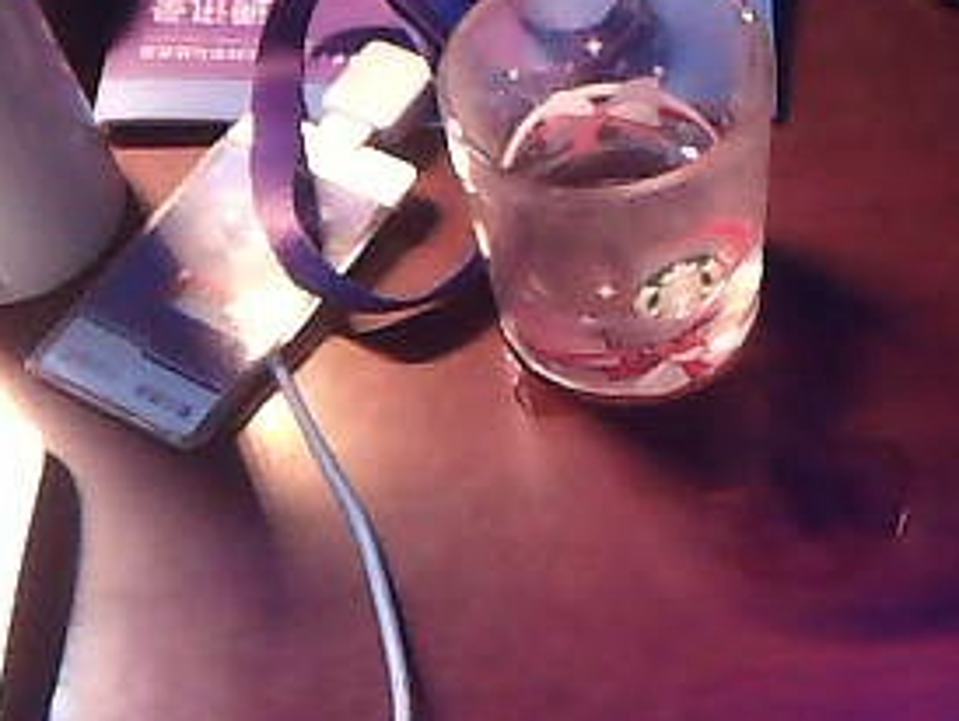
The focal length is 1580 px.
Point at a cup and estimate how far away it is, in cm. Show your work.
Pixel: (607, 82)
Edge pixels: (463, 178), (764, 178)
Size in pixels = 764 − 463 = 301 px
Real size ≈ 7.0 cm
Distance from the camera = focal length × real size ÷ size in pixels = 1580 × 7.0 ÷ 301 = 36.7 cm
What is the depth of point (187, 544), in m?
0.40
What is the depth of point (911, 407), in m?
0.42
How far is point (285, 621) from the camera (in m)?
0.39
